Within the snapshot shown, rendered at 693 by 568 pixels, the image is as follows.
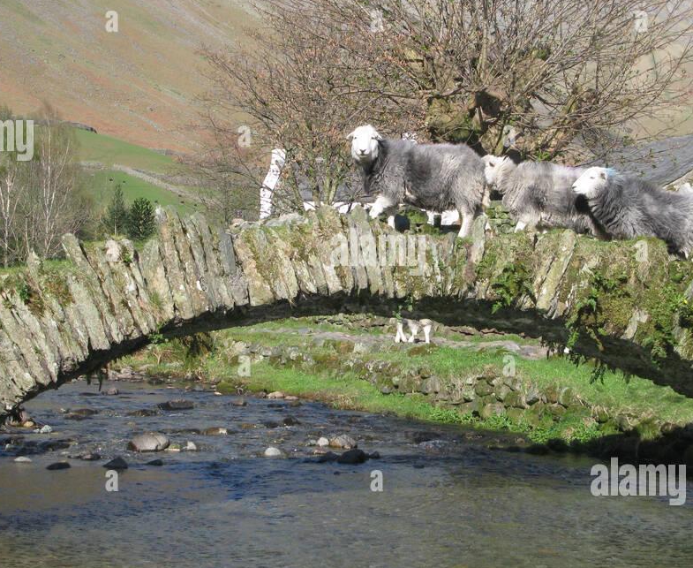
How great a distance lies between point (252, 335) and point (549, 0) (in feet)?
38.3

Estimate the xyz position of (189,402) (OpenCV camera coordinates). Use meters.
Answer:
(-3.18, 2.40, 17.84)

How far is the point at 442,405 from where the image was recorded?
1746cm

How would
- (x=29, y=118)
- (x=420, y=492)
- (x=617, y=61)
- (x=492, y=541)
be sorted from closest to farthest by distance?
(x=492, y=541), (x=420, y=492), (x=617, y=61), (x=29, y=118)

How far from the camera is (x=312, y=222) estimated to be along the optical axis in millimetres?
9183

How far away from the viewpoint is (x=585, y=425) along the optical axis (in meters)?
14.8

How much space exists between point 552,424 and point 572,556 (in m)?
6.89

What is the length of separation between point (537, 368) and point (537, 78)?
220 inches

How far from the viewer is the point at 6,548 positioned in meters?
8.37

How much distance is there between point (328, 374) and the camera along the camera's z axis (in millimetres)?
20521

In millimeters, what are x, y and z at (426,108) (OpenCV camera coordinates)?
(1446, -3153, 15674)

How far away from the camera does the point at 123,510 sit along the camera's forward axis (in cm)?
990

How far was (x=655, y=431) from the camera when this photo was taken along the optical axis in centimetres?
1346

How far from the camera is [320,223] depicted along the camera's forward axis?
360 inches

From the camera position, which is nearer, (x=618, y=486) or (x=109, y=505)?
(x=109, y=505)

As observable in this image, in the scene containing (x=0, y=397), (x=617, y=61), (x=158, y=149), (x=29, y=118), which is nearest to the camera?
(x=0, y=397)

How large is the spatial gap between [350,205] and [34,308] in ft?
18.5

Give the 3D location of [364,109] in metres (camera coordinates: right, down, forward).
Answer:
(0.37, -3.62, 18.12)

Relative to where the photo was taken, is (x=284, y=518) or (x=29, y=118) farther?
(x=29, y=118)

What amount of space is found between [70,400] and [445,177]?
1099cm

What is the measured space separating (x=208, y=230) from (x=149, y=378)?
1348 centimetres

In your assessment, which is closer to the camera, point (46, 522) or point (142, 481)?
point (46, 522)

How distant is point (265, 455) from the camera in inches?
519
